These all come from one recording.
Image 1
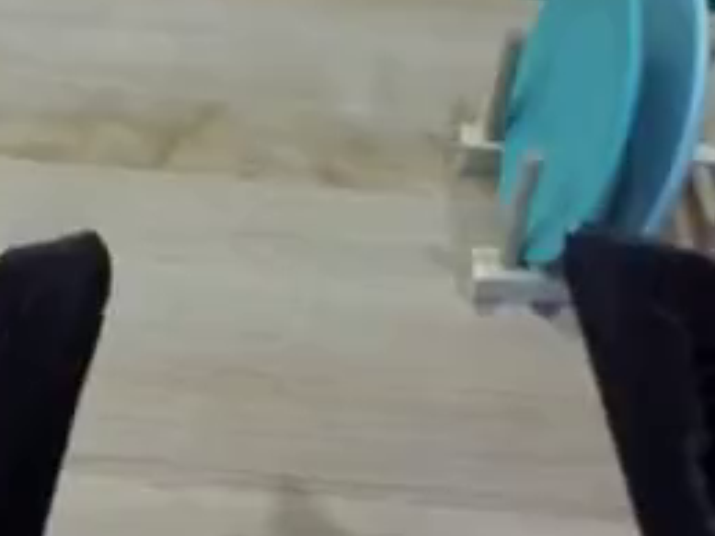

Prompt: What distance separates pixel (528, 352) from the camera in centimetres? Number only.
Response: 38.0

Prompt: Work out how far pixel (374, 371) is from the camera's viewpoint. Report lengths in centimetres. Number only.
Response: 37.0

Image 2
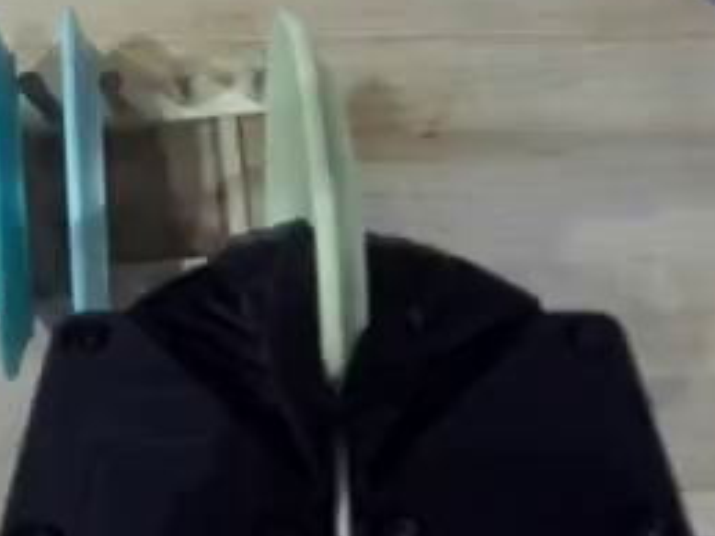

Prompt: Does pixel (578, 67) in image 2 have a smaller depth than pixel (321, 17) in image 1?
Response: yes

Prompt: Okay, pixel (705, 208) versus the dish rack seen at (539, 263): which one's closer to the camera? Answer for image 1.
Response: dish rack seen at (539, 263)

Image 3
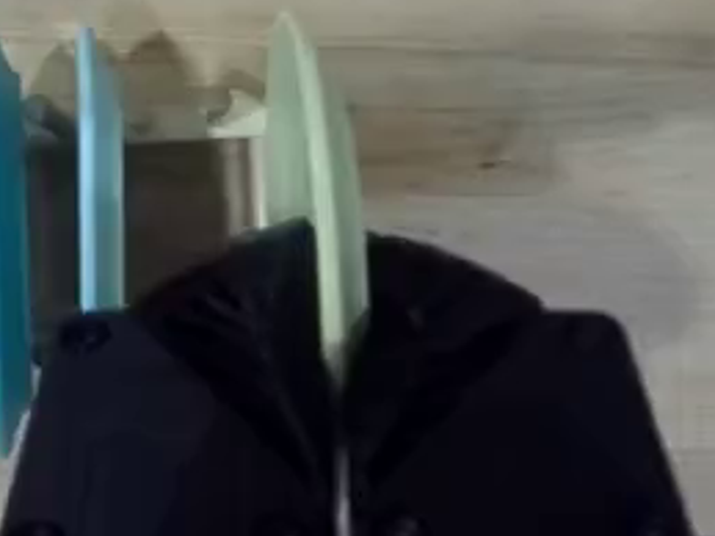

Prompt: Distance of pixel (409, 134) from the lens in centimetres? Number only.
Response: 35.3

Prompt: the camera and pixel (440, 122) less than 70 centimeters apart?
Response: yes

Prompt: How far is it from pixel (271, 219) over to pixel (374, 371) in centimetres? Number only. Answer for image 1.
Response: 8.0

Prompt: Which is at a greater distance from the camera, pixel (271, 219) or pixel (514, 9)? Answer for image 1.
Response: pixel (514, 9)

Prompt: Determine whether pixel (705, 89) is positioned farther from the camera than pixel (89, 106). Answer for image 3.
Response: yes

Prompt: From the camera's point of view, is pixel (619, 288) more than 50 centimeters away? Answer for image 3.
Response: no

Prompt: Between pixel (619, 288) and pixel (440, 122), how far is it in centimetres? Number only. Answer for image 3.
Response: 8.9

